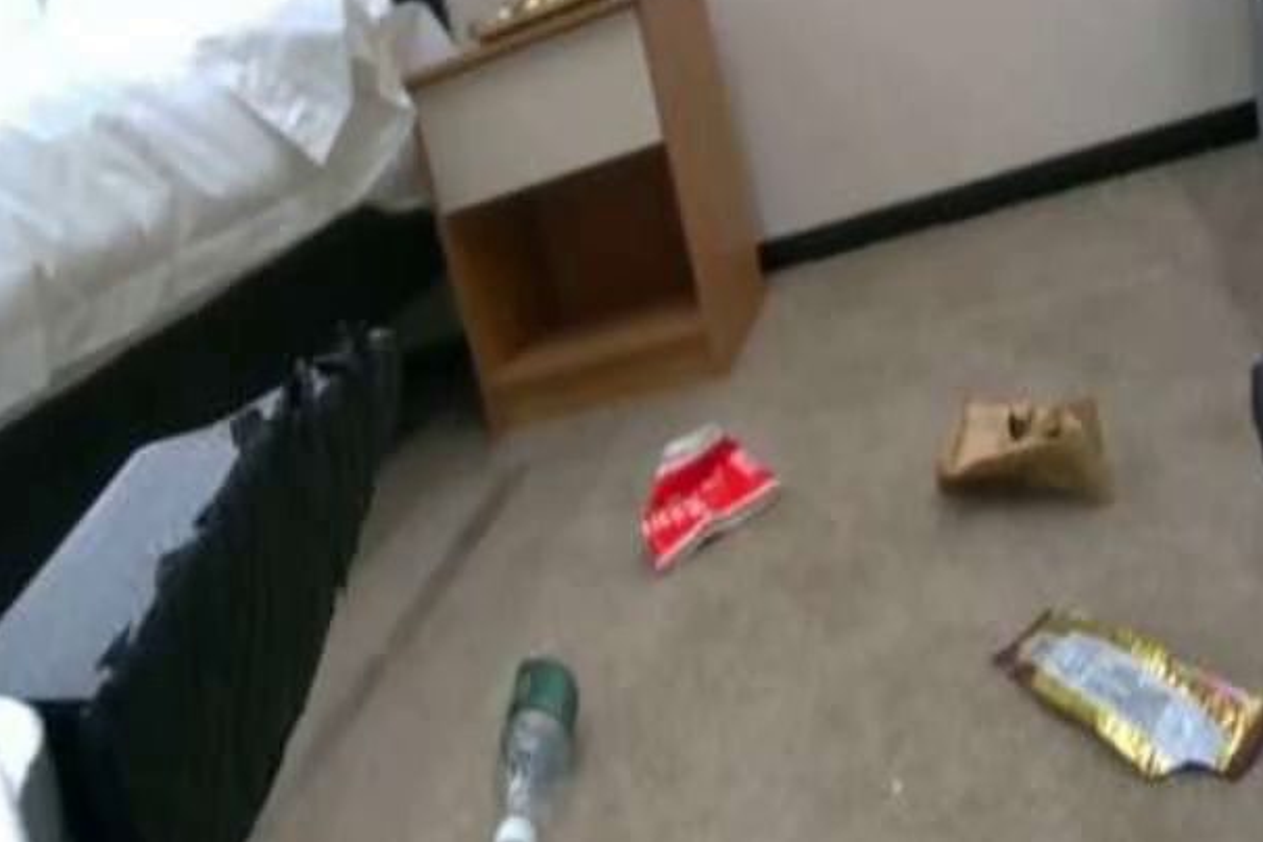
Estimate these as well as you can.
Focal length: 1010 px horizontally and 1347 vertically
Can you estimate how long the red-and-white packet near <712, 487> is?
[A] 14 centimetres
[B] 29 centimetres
[A]
